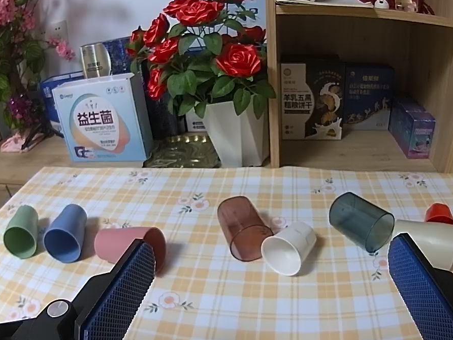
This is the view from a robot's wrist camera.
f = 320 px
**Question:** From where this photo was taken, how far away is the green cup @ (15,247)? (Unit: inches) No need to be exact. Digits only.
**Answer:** 17

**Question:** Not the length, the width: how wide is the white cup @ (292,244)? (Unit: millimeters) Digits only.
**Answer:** 56

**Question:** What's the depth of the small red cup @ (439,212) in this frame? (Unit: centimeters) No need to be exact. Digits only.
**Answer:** 47

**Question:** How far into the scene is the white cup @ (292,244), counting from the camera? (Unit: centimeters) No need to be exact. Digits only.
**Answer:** 42

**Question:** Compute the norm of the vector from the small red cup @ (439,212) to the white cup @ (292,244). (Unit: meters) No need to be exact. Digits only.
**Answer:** 0.26

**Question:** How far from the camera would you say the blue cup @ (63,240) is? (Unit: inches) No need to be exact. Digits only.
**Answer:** 19

